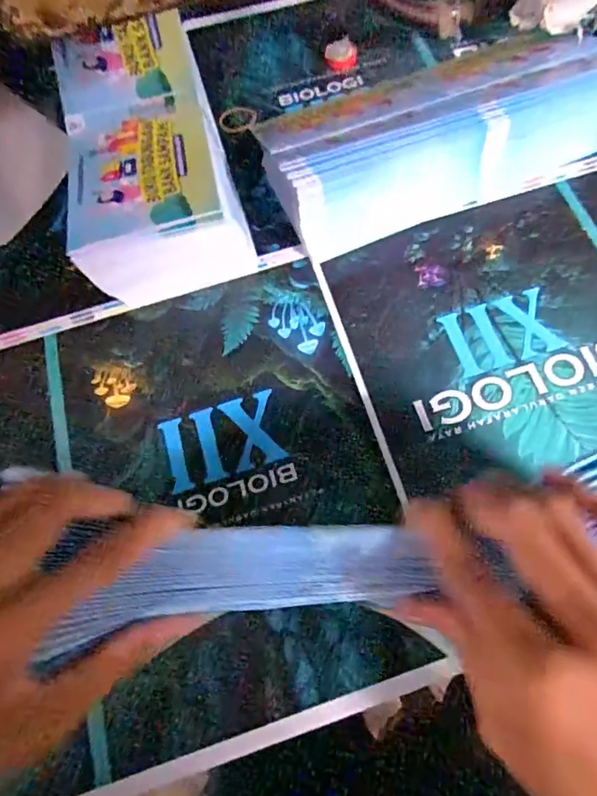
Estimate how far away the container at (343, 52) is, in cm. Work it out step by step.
Edge pixels: (344, 36), (344, 73)
Actual span ≈ 3.7 cm
Apparent span = 73 - 36 = 37 px
Focal length ≈ 510 px
Distance from the camera = focal length × actual span / apparent span = 510 × 3.7 / 37 = 51.0 cm
